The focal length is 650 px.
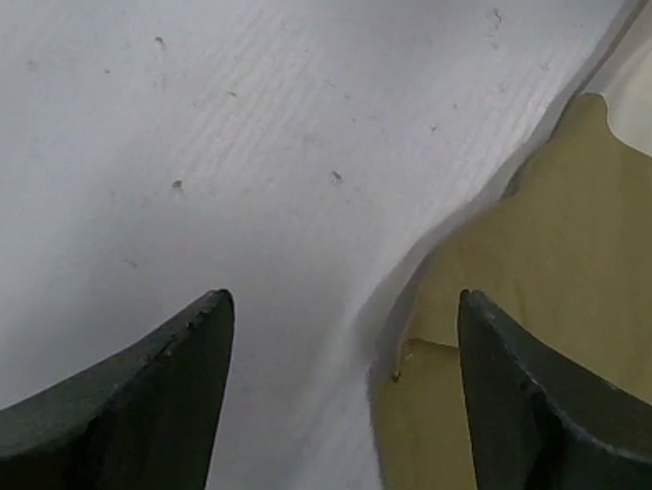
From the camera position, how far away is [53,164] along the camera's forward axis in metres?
0.18

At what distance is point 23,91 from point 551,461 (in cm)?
15.8

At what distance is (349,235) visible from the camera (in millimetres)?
192

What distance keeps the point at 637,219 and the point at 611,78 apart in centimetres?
4.8

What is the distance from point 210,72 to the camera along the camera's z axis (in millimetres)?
183

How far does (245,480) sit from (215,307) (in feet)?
0.25

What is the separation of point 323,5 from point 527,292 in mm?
108

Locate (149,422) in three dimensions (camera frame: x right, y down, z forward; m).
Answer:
(-0.025, 0.025, 0.096)

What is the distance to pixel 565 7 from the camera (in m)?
0.20

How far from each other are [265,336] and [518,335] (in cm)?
9.1

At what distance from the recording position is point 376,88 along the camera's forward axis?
192 millimetres

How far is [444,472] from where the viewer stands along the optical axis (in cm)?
19.8

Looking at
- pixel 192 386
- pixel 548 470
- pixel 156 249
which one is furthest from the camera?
pixel 156 249

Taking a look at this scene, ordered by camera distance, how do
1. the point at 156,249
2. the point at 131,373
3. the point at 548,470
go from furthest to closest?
the point at 156,249 > the point at 131,373 > the point at 548,470

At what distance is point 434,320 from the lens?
0.19m

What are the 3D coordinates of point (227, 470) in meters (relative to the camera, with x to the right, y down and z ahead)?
(-0.027, 0.063, 0.187)

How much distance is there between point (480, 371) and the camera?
4.74 inches

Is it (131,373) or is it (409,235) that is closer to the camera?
(131,373)

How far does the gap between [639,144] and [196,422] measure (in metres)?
0.17

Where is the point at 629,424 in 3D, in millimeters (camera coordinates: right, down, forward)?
(36, 21, 75)

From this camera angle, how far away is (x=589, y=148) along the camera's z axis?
203 mm

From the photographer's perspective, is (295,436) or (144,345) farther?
(295,436)

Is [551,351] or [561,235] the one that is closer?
[551,351]
